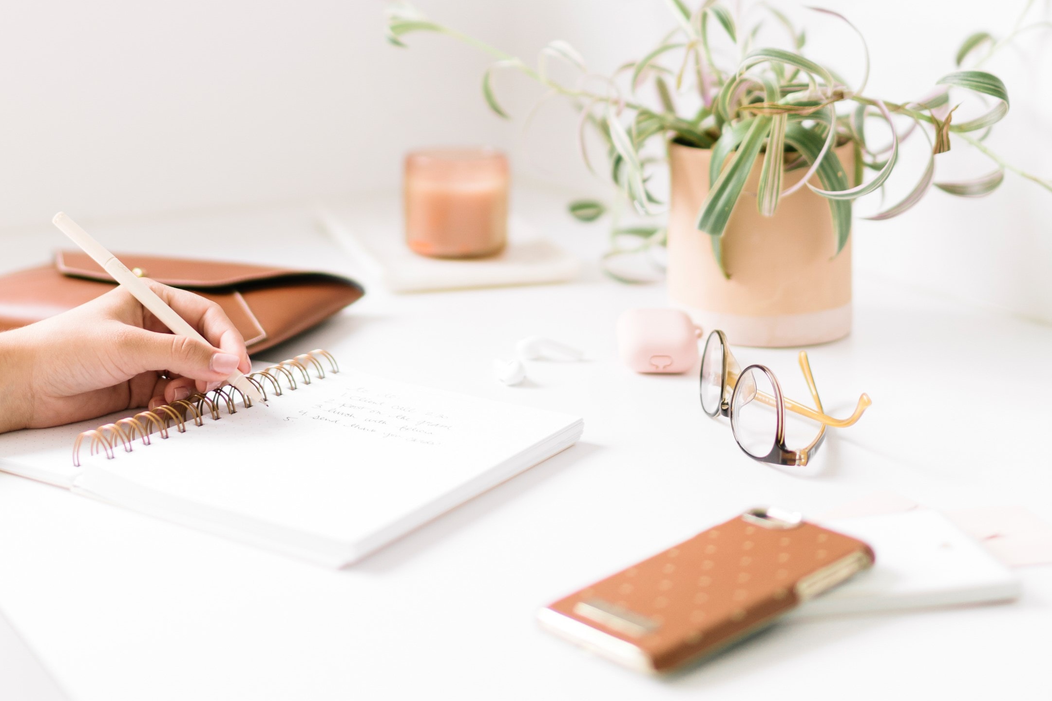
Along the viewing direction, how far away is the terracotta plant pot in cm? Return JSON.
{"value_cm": 91.4}

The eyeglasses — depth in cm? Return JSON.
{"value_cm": 83.7}

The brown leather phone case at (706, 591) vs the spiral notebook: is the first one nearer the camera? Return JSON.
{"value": true}

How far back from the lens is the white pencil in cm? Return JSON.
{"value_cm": 82.2}

